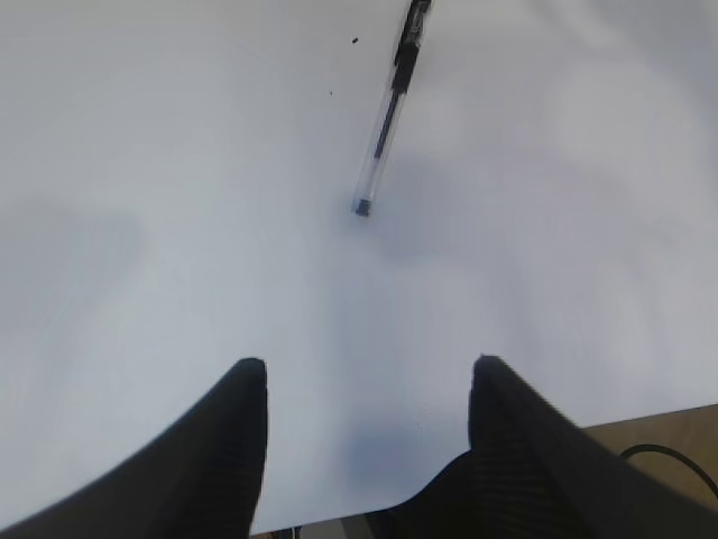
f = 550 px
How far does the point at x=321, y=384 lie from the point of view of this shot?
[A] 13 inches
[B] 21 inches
[A]
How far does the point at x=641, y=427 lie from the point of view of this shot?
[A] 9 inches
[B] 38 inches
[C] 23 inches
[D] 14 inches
[D]
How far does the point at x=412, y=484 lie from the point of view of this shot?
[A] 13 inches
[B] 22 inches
[A]
